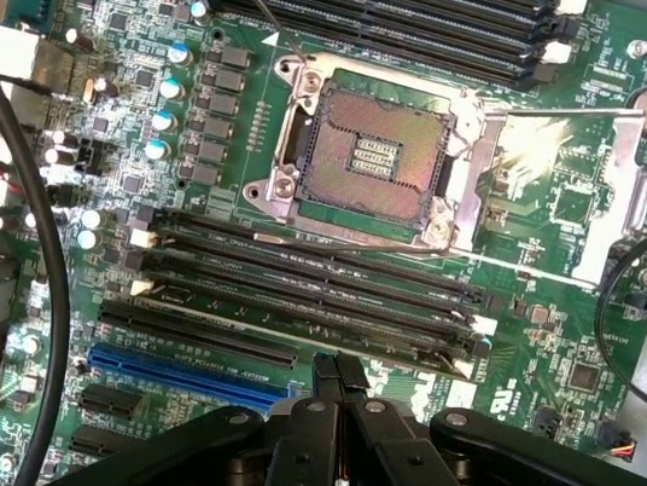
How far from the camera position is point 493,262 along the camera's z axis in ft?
0.710

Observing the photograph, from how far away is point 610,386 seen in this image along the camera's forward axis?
0.734 ft

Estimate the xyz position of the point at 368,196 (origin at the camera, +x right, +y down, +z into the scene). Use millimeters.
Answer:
(20, -20, 210)

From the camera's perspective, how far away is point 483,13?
0.204 m

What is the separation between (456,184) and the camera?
0.206m

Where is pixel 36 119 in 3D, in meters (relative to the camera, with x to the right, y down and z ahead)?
(-0.123, -0.053, 0.196)

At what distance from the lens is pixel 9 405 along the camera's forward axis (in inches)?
8.46

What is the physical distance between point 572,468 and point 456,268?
0.133 meters

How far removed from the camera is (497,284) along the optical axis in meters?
0.218

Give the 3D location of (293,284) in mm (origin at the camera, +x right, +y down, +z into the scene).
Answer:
(-14, 19, 215)

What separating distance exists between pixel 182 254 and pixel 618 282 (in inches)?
7.70

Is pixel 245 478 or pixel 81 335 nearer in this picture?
pixel 245 478

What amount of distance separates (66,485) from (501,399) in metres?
0.194

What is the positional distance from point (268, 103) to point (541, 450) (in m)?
0.165

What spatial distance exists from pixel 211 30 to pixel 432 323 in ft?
0.529

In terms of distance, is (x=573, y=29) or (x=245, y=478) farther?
(x=573, y=29)

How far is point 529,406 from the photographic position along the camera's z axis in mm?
223

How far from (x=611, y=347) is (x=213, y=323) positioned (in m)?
0.182

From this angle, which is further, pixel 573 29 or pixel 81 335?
pixel 81 335

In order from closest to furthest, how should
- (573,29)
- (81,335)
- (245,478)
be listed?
(245,478) → (573,29) → (81,335)

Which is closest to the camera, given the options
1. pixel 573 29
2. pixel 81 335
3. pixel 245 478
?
pixel 245 478

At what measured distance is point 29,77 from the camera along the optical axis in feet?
0.569

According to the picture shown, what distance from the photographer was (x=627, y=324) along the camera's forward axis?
22.1 cm
